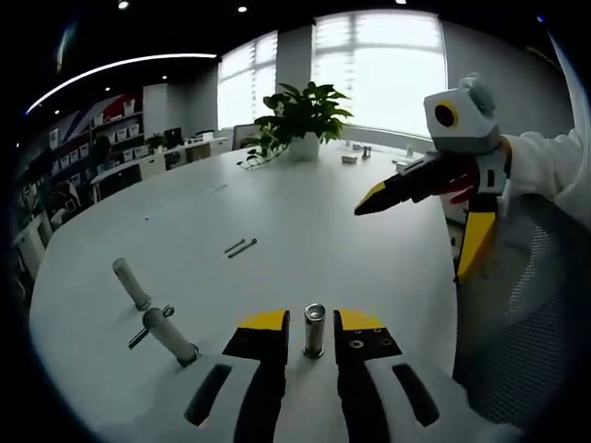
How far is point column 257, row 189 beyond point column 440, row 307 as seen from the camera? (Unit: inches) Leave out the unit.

12.6

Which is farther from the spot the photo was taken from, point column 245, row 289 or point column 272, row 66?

point column 272, row 66

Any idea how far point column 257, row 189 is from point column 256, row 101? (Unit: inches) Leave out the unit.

128.3

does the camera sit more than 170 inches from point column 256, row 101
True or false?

false

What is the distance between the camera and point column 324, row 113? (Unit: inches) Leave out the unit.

28.1

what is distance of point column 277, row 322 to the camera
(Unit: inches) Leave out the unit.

3.7

